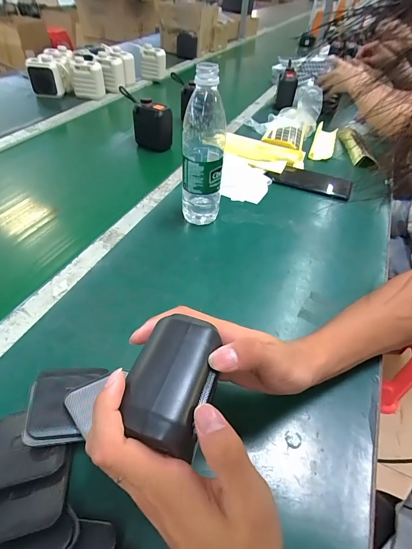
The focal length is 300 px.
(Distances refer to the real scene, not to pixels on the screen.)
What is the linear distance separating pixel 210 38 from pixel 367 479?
1.712 metres

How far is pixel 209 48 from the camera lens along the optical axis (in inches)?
58.08

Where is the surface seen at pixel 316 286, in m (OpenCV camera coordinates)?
(0.155, 0.017, 0.429)

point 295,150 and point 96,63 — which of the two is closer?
point 295,150

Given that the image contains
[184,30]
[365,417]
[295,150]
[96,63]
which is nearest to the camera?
[365,417]

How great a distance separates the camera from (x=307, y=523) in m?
0.250

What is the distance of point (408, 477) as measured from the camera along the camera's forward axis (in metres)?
0.911

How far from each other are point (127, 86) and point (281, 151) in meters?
0.666

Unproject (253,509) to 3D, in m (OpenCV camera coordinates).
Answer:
(0.025, 0.125, 0.157)

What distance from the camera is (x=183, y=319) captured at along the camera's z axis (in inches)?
8.99

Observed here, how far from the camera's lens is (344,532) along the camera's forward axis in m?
0.245

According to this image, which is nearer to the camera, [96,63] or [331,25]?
[96,63]

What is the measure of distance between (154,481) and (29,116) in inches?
42.43

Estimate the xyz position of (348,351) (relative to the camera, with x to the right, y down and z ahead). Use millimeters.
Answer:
(133, 72, 284)

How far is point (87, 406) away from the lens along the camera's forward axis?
28.2cm

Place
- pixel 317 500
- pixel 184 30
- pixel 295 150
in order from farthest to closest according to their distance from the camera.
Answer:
pixel 184 30 > pixel 295 150 > pixel 317 500

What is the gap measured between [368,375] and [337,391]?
0.044m

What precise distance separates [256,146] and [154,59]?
661 millimetres

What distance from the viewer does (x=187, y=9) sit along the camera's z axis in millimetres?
1197

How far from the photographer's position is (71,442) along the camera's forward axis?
25.7cm

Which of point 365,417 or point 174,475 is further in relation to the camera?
point 365,417

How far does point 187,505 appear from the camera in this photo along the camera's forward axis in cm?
16.3

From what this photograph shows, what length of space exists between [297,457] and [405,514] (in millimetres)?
196
